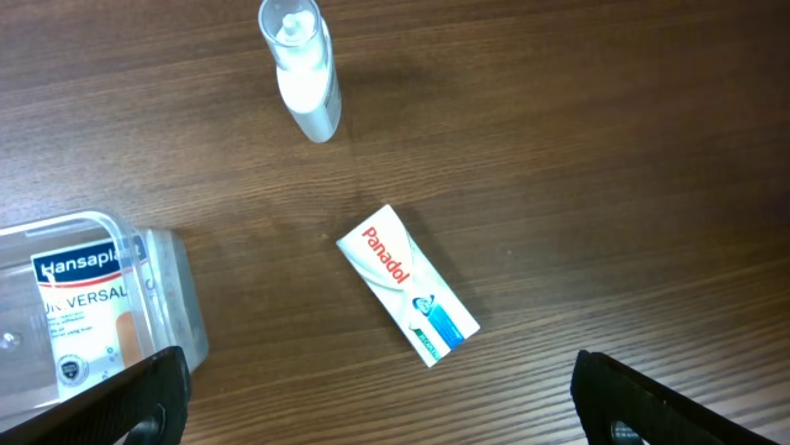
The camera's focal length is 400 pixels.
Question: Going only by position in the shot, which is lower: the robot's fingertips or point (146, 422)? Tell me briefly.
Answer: Point (146, 422) is lower in the shot.

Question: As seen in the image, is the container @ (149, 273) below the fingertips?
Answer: No.

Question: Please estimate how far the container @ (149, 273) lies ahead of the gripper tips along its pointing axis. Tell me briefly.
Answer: About 155 mm.

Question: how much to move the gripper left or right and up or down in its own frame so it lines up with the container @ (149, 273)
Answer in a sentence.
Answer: Move 163 mm left and 71 mm down.

